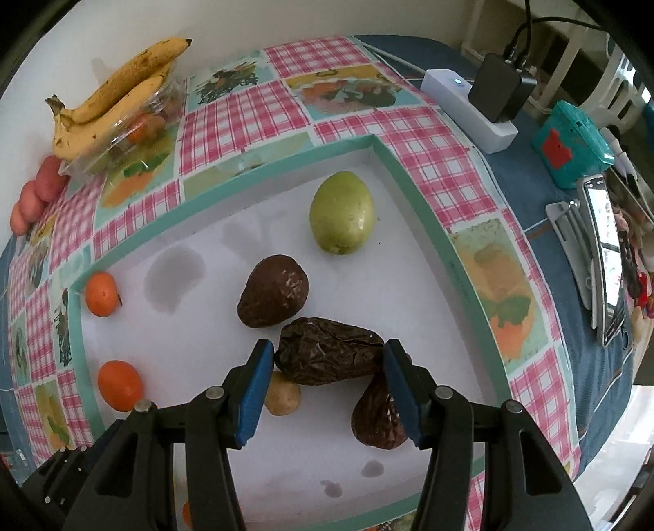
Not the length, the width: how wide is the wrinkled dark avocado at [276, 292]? ~3.4 centimetres.
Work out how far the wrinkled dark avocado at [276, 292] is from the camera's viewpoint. ~12.9 centimetres.
